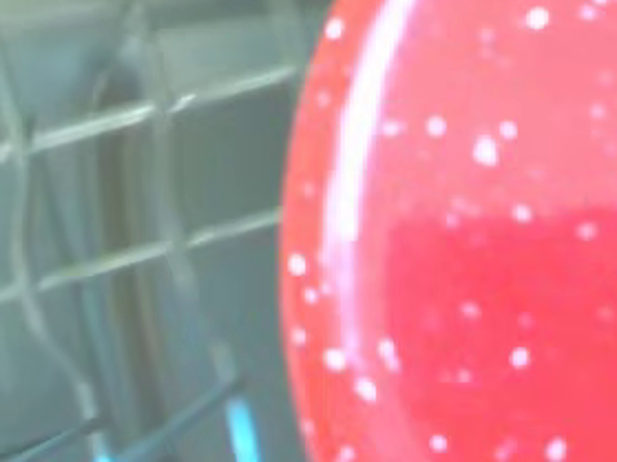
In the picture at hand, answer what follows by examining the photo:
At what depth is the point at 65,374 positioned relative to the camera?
1.437 ft

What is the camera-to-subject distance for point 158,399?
44.7cm

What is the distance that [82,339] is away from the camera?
0.444 m

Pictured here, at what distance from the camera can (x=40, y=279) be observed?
1.452 ft

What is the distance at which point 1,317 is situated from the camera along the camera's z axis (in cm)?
43.5
